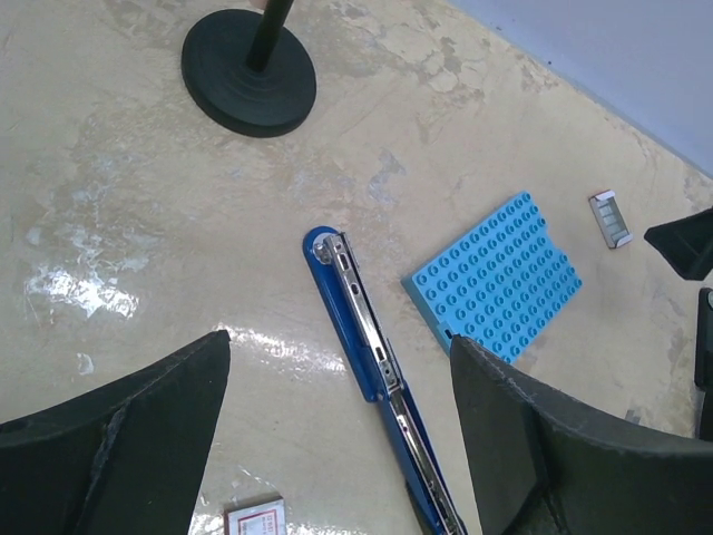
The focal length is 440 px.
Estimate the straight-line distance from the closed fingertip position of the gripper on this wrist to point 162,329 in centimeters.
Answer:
20.7

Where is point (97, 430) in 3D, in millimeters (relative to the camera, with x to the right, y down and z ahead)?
(-45, 27, 72)

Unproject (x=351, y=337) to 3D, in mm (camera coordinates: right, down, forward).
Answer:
(-10, 54, 356)

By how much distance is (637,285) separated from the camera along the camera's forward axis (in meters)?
0.56

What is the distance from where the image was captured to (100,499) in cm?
7.3

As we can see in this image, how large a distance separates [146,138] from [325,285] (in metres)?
0.18

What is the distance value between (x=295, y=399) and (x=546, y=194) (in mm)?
381

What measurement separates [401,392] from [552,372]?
205 mm

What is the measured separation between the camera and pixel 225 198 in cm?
34.5

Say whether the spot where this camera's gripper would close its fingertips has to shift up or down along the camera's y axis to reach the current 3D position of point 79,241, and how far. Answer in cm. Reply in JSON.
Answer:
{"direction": "up", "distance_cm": 4.5}

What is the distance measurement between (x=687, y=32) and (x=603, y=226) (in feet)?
0.83

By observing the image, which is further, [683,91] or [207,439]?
[683,91]

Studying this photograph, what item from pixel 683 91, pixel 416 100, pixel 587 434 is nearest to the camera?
pixel 587 434

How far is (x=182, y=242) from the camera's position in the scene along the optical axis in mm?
324

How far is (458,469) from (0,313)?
365 mm

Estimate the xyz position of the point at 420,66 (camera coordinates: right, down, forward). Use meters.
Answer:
(0.062, -0.224, 0.474)

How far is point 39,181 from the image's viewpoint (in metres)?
0.29

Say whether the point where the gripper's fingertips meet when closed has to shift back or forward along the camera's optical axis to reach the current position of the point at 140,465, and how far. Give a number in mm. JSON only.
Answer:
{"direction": "back", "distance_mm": 62}

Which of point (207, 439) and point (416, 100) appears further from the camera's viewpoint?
point (416, 100)

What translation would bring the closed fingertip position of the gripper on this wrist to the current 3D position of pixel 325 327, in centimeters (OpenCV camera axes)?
(-2.3, 2.2, 21.2)

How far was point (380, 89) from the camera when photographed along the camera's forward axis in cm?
44.1

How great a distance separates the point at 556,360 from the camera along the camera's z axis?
1.537 feet

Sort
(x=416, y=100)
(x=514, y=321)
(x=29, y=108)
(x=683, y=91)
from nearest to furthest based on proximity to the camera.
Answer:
(x=29, y=108) → (x=514, y=321) → (x=416, y=100) → (x=683, y=91)

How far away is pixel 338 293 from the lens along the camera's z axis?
0.36 metres

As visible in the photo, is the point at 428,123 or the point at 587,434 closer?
the point at 587,434

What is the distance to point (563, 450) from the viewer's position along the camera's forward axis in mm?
69

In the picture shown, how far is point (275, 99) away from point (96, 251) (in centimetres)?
18.5
